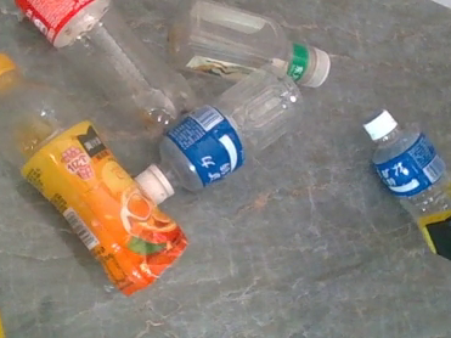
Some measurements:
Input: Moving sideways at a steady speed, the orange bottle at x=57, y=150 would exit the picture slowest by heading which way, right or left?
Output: right
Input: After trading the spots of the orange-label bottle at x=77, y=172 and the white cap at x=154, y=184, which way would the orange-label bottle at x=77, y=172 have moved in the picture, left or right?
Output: right
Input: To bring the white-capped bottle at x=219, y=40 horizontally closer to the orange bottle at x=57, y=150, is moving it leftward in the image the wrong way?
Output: no
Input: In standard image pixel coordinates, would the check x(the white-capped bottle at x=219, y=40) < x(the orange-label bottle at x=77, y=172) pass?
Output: no
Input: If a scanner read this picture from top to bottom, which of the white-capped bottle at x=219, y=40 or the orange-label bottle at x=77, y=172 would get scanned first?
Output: the white-capped bottle
